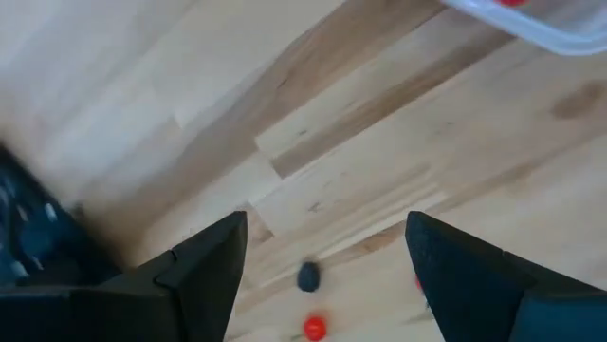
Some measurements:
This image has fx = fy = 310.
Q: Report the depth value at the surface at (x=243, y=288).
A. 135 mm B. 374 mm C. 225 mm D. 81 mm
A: B. 374 mm
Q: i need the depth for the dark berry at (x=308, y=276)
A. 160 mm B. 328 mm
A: B. 328 mm
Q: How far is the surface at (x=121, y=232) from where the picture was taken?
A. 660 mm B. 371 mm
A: B. 371 mm
